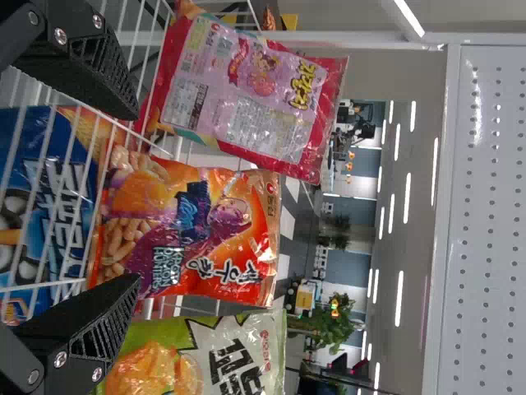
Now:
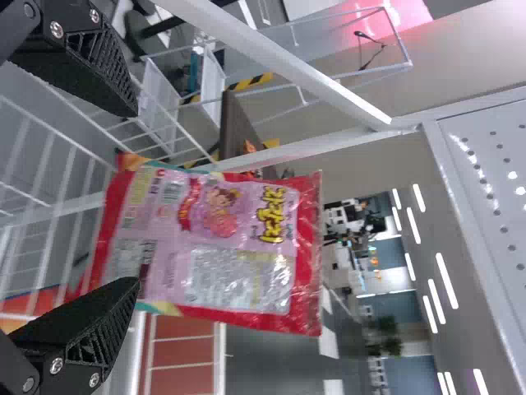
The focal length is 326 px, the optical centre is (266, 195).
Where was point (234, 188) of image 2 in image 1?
[275, 56]
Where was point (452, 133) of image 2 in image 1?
[468, 59]
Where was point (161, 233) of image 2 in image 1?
[213, 81]
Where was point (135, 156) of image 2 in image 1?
[192, 5]
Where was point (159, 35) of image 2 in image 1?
out of view
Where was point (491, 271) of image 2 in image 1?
[448, 168]
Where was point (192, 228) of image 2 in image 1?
[238, 82]
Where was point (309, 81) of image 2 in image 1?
out of view
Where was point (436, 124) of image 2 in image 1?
[459, 49]
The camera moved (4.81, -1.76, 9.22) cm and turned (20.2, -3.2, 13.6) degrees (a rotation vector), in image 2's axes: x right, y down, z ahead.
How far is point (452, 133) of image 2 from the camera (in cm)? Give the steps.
Match in image 1: (468, 59)
Lens distortion: small
Corrected for the turn = (468, 59) rotated by (-20.2, 3.2, -13.6) degrees = (450, 136)
Disparity in y = 136 − 133 = 3 px, too small to triangulate
Estimated depth ≈ 32.3 cm
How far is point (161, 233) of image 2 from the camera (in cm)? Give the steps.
Match in image 1: (213, 81)
Lens distortion: small
Corrected for the turn = (213, 81) rotated by (-20.2, 3.2, -13.6) degrees = (223, 212)
Disparity in x = 223 − 161 = 62 px
Pixels from centre = 223 − 266 = -43 px
Depth = (focal length × move right − pixels from centre × move ahead) ÷ disparity = (326 × 4.81 − (-43) × 9.22) ÷ 62 = (1568.06 − (-396.46)) ÷ 62 = 1964.52 ÷ 62 = 31.7 cm
